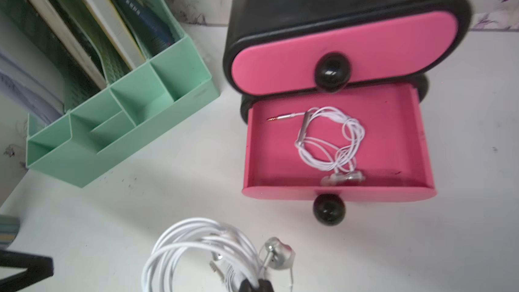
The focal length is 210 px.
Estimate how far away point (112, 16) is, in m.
0.357
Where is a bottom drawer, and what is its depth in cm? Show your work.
Location: (392, 153)
Endpoints: (246, 155), (425, 140)
Size in the image = √((425 - 246)² + (155 - 140)²) = 180 px
Actual size ≈ 17.0 cm
Depth = focal length · actual size / size in the image = 210 · 17.0 / 180 = 19.8 cm
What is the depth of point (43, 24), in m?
0.377
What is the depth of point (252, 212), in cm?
30.1
